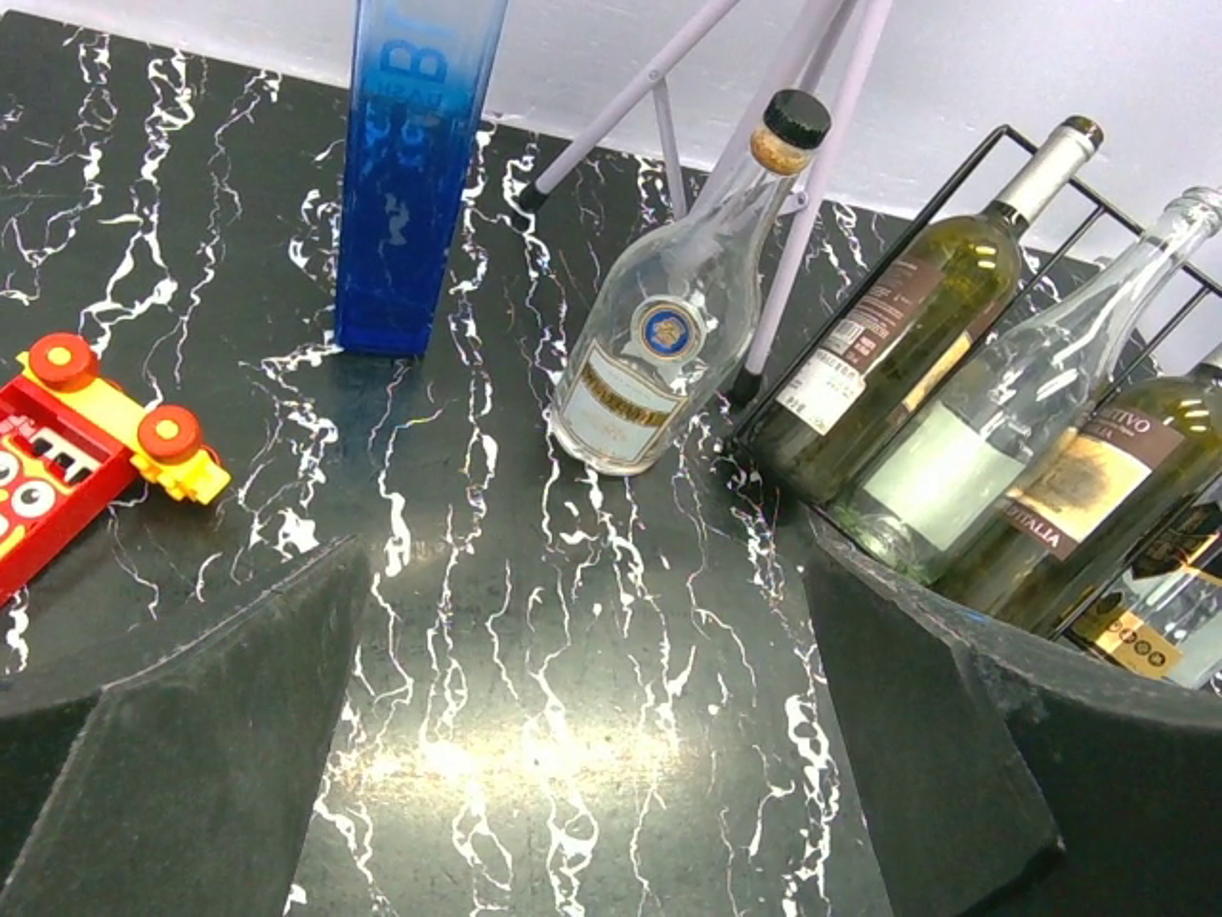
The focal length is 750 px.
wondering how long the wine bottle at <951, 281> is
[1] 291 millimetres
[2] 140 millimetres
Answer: [1]
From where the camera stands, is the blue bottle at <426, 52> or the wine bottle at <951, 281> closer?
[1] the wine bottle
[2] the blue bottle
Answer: [2]
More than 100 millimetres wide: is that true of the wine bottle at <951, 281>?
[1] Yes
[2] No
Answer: [2]
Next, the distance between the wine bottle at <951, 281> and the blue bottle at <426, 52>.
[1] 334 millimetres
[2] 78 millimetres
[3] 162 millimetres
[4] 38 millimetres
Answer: [1]
